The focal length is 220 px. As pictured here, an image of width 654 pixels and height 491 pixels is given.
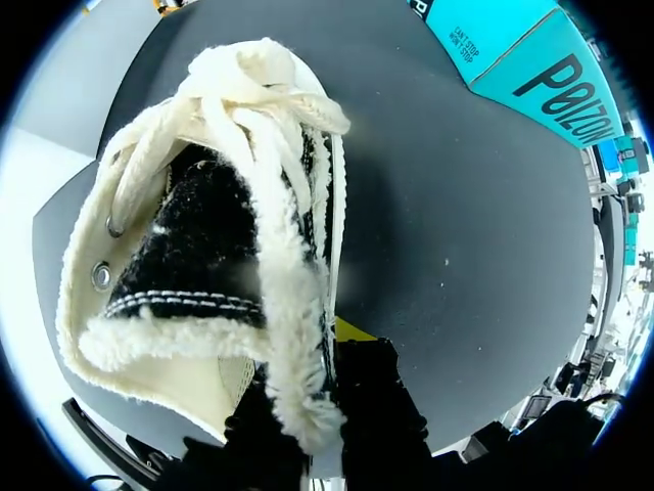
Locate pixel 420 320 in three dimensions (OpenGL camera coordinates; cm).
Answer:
(6.3, -5.4, -13.3)

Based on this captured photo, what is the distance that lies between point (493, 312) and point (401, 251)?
0.109 metres

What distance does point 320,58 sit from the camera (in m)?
0.128

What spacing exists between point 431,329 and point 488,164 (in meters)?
0.144

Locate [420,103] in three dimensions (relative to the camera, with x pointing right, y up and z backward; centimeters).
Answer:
(7.3, 11.0, -13.4)

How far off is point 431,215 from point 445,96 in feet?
0.372

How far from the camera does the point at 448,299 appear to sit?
0.134 m

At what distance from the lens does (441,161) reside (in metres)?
0.134

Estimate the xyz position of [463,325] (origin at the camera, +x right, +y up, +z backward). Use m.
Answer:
(0.105, -0.065, -0.136)

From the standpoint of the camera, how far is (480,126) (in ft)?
0.453

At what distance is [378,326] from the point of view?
0.429 feet

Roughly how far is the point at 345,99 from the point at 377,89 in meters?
0.029

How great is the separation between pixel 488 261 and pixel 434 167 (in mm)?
86

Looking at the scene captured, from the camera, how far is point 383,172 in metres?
0.131

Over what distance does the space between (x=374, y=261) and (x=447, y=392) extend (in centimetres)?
14.3

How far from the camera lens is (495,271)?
5.42 inches

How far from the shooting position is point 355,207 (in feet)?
0.424

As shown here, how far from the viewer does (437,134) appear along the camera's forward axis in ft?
0.441
